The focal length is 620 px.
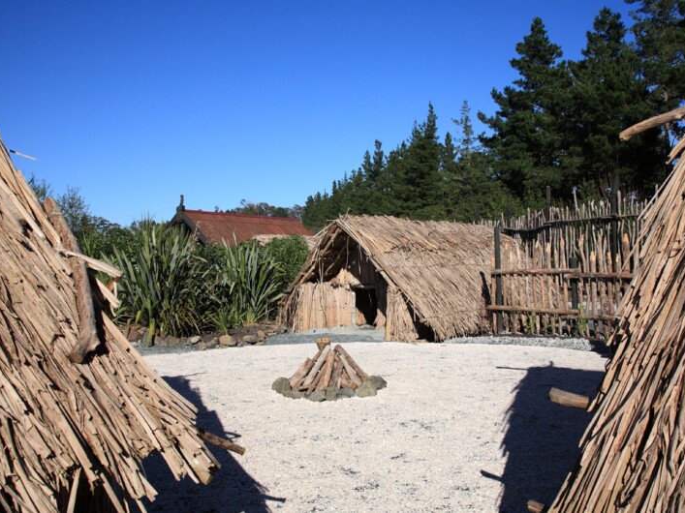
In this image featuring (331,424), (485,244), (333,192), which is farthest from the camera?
(333,192)

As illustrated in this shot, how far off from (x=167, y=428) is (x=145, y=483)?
0.90ft

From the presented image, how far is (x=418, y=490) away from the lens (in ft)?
15.3

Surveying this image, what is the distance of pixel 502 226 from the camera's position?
16.3 m

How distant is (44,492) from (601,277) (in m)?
9.91

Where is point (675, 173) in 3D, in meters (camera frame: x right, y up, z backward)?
(1.82, 0.45, -3.31)

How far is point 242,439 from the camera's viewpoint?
6.06m

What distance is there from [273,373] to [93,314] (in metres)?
6.66

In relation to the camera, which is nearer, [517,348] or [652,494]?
[652,494]

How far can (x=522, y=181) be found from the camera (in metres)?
29.7

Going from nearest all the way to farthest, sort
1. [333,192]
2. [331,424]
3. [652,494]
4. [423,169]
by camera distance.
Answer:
[652,494]
[331,424]
[423,169]
[333,192]

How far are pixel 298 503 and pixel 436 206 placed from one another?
3577 cm

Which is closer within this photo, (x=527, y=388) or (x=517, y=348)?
(x=527, y=388)

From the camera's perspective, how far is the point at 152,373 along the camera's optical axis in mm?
2958

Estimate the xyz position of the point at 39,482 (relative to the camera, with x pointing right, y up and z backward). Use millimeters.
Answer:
(-1044, -780, -2197)

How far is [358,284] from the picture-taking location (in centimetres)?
1422

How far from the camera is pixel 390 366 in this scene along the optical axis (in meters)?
9.30

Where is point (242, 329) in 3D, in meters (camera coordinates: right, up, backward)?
(-2.16, -1.59, -13.61)

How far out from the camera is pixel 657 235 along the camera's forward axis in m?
3.19

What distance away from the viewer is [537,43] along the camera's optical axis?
32.3 metres

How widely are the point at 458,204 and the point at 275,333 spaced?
28.5 meters

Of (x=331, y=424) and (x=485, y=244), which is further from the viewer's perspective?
(x=485, y=244)

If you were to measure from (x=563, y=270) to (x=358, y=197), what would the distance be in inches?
1721
